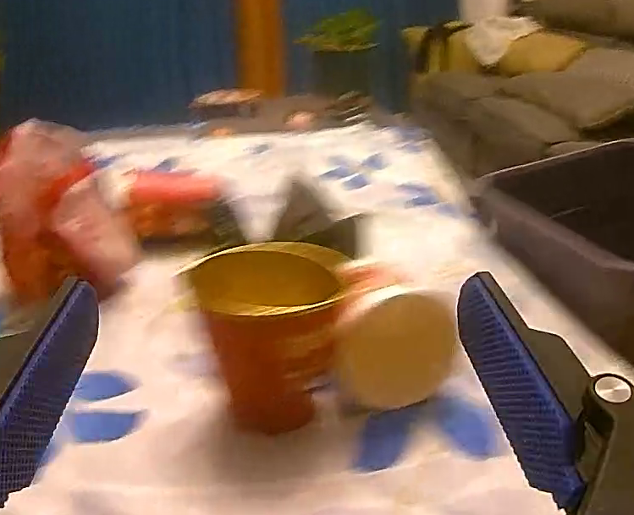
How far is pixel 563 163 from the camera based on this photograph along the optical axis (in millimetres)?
484

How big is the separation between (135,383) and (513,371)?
253mm

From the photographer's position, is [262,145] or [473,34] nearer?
[262,145]

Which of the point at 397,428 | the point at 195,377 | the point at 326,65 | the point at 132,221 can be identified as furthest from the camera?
the point at 326,65

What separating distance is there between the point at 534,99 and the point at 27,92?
10.207ft

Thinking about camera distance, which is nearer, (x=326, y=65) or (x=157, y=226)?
(x=157, y=226)

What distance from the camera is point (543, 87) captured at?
190.7 cm

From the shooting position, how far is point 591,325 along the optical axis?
321 mm

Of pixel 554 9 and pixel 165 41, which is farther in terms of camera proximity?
pixel 165 41

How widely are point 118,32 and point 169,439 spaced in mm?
3352

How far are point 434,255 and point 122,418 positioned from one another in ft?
0.909

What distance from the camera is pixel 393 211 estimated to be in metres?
0.511

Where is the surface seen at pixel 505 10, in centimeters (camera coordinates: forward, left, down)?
(301.7, -128.6, -156.3)

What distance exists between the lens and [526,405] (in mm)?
90

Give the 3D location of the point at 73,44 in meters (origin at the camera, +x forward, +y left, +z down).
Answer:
(2.962, 1.607, -1.354)

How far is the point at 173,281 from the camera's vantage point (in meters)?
0.401

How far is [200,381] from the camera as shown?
302mm

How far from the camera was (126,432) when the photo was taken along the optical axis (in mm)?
261

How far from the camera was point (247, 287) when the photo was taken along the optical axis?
0.272 metres

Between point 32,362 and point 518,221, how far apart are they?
1.225ft

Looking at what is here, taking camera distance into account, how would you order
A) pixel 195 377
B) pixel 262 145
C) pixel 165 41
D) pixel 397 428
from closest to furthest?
1. pixel 397 428
2. pixel 195 377
3. pixel 262 145
4. pixel 165 41

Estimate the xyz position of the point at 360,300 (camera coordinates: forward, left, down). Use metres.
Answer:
(0.263, -0.022, 0.022)

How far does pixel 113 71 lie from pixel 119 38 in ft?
0.743
